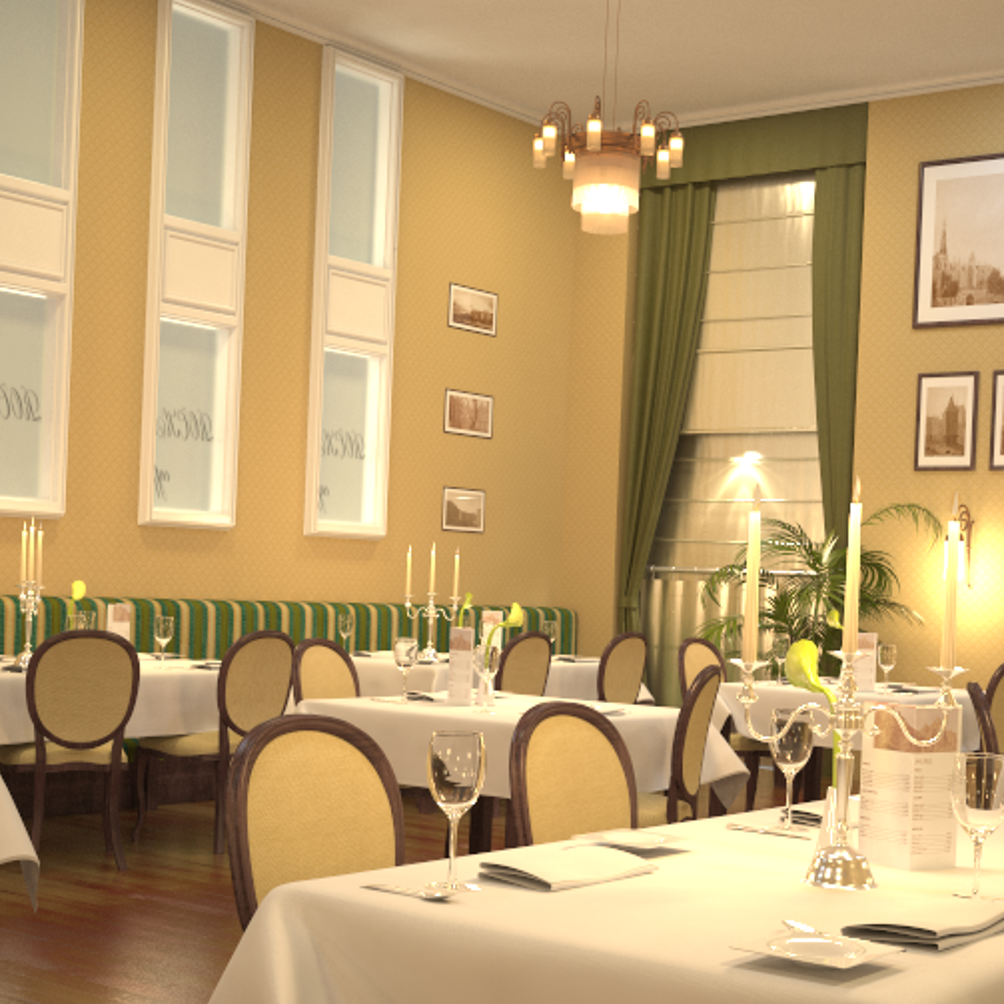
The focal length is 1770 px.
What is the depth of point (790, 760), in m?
3.35
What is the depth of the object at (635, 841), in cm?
304.3
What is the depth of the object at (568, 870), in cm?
274.8
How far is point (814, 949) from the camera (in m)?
2.15
